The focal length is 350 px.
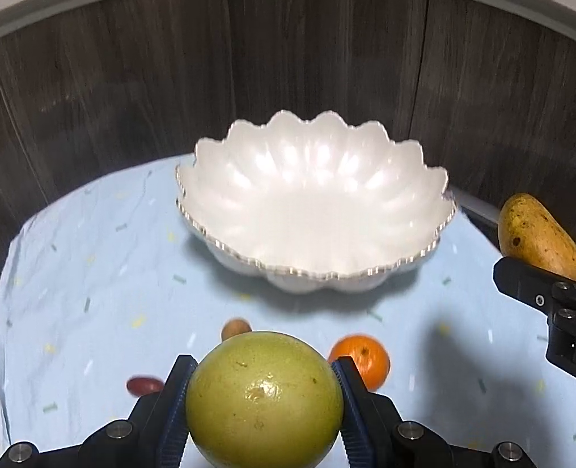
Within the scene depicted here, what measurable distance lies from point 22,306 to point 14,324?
24 millimetres

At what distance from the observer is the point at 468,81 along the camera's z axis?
0.423 m

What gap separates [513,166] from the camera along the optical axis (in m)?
0.444

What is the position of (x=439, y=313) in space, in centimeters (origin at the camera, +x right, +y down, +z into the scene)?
(14.3, 7.0, 29.9)

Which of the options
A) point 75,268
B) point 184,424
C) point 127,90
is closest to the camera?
point 184,424

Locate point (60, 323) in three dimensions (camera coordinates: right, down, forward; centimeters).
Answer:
(-22.0, 8.2, 27.6)

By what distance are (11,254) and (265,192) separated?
338 millimetres

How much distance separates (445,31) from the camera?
1.302 ft

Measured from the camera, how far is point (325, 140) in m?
0.450

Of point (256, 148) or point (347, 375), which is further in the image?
point (256, 148)

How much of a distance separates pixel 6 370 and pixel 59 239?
0.597 ft

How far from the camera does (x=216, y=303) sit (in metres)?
0.307

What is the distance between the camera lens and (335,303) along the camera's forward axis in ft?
1.017

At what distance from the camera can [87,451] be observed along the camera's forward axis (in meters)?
0.054

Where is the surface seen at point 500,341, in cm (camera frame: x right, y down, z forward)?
(20.2, 9.3, 27.1)

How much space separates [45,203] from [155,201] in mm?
219

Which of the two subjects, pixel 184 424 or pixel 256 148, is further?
pixel 256 148

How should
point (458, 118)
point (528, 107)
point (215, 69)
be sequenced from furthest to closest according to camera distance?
point (215, 69)
point (458, 118)
point (528, 107)

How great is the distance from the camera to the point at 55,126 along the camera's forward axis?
421 millimetres

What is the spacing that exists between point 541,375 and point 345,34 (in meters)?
0.533

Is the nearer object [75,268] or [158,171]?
[75,268]

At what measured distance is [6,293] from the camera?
29.1 cm

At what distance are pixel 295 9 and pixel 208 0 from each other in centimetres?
17.2
